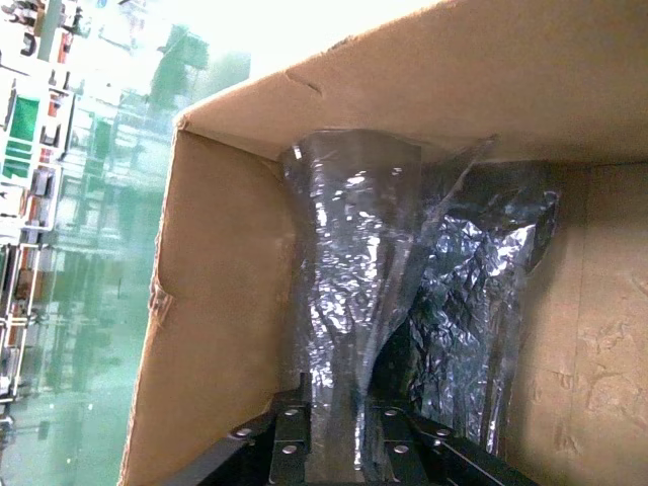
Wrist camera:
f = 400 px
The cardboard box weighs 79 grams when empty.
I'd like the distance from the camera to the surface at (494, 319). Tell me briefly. About 22.8 cm.
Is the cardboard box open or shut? The cardboard box is open.
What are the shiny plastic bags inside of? A cardboard box
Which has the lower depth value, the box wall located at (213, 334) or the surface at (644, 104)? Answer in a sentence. Pretty sure it's the surface at (644, 104).
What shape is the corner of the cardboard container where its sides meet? It is angular, with the sides meeting roughly at a right angle.
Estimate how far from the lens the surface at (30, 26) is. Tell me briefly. Estimated at 360.0 cm.
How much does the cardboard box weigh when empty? It weighs 79 grams when empty.
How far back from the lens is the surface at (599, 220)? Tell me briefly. Close to 21.1 cm.
